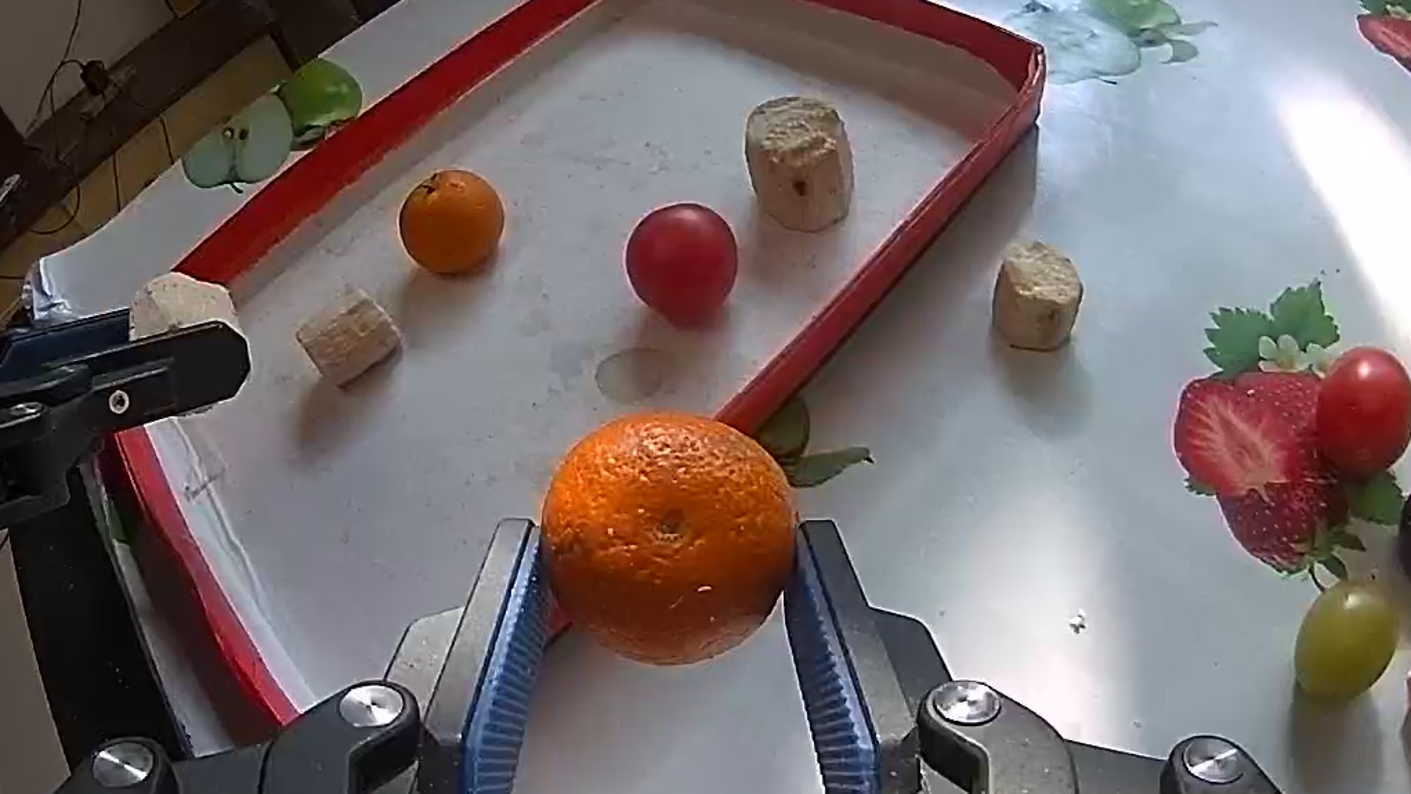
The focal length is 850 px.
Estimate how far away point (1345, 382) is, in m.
0.161
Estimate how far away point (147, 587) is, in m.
0.210
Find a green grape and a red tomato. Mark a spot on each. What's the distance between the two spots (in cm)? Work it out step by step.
Green grape: at (1348, 636), depth ≈ 12.8 cm
Red tomato: at (680, 262), depth ≈ 23.2 cm
Difference in the image plane ≈ 16.3 cm
Depth difference = 23.2 - 12.8 = 10.4 cm
Straight-line distance = √(difference in the image plane² + depth difference²) = √(16.3² + 10.4²) = 19.3 cm
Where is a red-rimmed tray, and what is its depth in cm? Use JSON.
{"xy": [319, 518], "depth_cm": 23.1}
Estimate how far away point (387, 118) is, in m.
0.322
